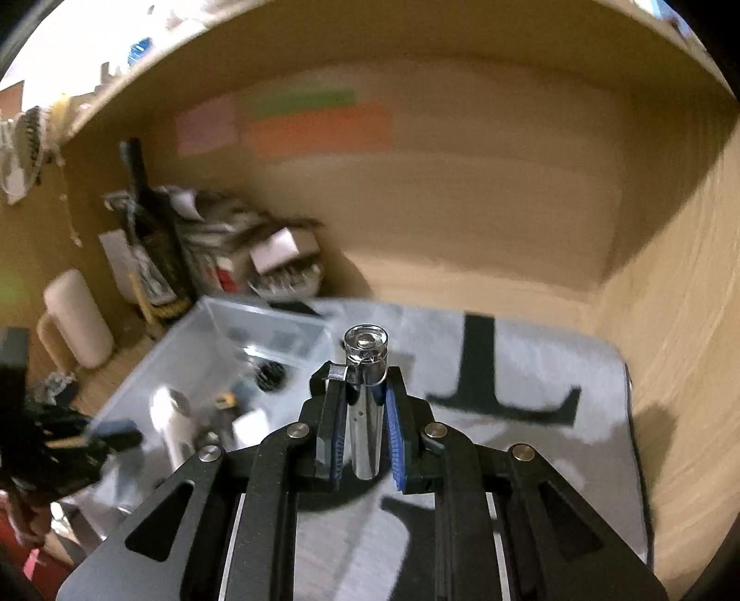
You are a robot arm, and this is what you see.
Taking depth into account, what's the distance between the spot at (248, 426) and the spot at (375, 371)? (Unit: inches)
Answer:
6.2 in
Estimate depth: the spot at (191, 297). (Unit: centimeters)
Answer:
34.7 cm
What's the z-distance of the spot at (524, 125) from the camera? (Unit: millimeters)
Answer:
244 mm
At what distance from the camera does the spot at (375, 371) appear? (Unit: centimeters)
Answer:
10.5 cm
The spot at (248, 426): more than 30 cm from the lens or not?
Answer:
no
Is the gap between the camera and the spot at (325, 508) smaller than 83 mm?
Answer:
no
